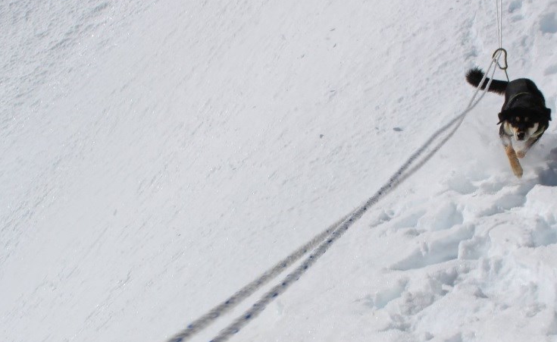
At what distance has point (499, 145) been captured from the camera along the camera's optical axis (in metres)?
4.60

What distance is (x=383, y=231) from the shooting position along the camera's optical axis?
13.8ft

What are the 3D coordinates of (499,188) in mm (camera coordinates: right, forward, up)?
(1395, 4073, -110)

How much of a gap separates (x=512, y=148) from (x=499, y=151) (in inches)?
14.0

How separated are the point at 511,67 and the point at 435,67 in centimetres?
89

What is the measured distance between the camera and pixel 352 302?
140 inches

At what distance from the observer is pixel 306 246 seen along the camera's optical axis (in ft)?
15.0

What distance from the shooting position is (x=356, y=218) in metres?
4.59

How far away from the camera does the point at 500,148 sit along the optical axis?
4556mm

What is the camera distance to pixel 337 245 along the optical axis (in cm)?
433

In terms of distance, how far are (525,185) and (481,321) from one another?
4.43 feet

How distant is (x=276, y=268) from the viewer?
4.50 metres

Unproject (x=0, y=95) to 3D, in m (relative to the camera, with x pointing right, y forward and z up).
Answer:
(-5.44, 13.41, 1.46)

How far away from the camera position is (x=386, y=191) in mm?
4743

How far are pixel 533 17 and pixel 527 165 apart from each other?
2.50 metres

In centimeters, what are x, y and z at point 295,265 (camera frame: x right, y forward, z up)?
(12, 436, -63)
